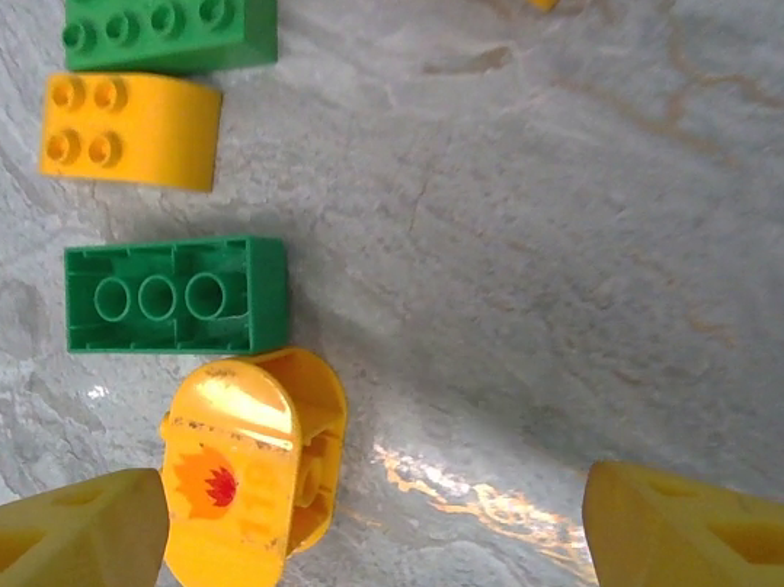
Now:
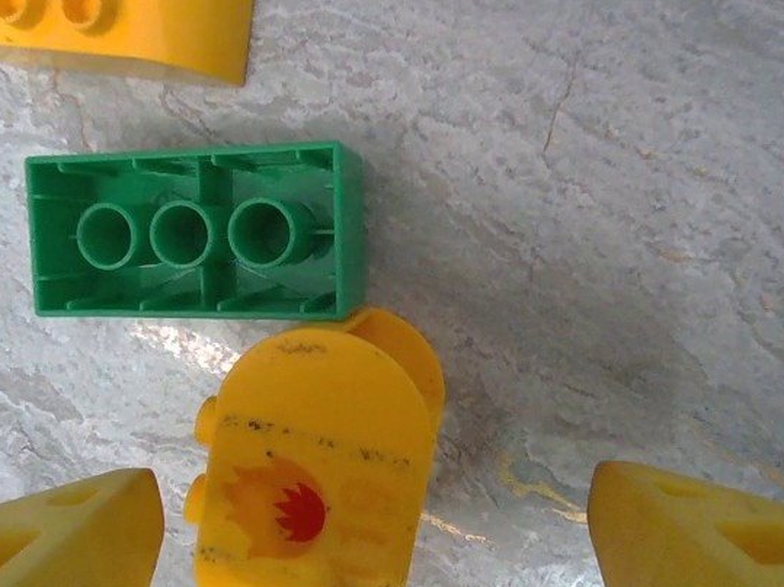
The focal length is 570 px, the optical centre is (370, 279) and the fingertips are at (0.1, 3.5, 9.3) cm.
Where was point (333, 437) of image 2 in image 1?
[239, 433]
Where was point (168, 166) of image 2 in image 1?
[152, 251]
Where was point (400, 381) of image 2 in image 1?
[279, 393]
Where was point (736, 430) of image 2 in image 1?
[557, 440]
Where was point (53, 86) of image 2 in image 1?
[92, 195]
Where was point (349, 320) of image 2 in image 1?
[263, 355]
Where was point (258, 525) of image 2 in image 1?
[195, 494]
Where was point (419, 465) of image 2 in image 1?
[293, 452]
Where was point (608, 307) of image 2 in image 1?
[459, 346]
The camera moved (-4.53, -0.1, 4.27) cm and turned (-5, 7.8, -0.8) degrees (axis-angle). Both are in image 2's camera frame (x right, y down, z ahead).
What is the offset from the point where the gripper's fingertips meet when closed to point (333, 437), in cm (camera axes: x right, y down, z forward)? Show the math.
Match in image 1: (239, 433)
Lens distortion: small
With the camera's turn undone = (239, 433) rotated by (5, -7.8, 0.8) degrees = (156, 383)
Parallax in x = 156 − 333 = -177 px
Pixels from centre = 156 − 370 = -214 px
Depth = (focal length × move right − pixels from centre × move ahead) ÷ parallax = (570 × (-4.53) − (-214) × 4.27) ÷ (-177) = (-2582.1 − (-913.78)) ÷ (-177) = -1668.32 ÷ (-177) = 9.4 cm
Right of the camera = (x − centre x) × depth ÷ focal length = (333 − 370) × 9.4 ÷ 570 = -0.6 cm
Down from the camera = (y − centre y) × depth ÷ focal length = (437 − 279) × 9.4 ÷ 570 = 2.6 cm
Offset = (right, down, depth) − fingertips = (-0.6, 2.6, 9.4) − (0.1, 3.5, 9.3) = (-0.7, -0.9, 0.1) cm
If I closed now, would that point be between the fingertips? yes
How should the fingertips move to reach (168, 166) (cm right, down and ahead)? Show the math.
Match in image 1: (152, 251)
Lens distortion: small
With the camera's turn undone = (152, 251) rotated by (5, -7.8, 0.8) degrees = (56, 193)
Parallax in x = 56 − 168 = -112 px
Pixels from centre = 56 − 370 = -314 px
Depth = (focal length × move right − pixels from centre × move ahead) ÷ parallax = (570 × (-4.53) − (-314) × 4.27) ÷ (-112) = (-2582.1 − (-1340.78)) ÷ (-112) = -1241.32 ÷ (-112) = 11.1 cm
Right of the camera = (x − centre x) × depth ÷ focal length = (168 − 370) × 11.1 ÷ 570 = -3.9 cm
Down from the camera = (y − centre y) × depth ÷ focal length = (166 − 279) × 11.1 ÷ 570 = -2.2 cm
Offset = (right, down, depth) − fingertips = (-3.9, -2.2, 11.1) − (0.1, 3.5, 9.3) = (-4.0, -5.7, 1.8) cm
If I closed now, would that point be between the fingertips? no
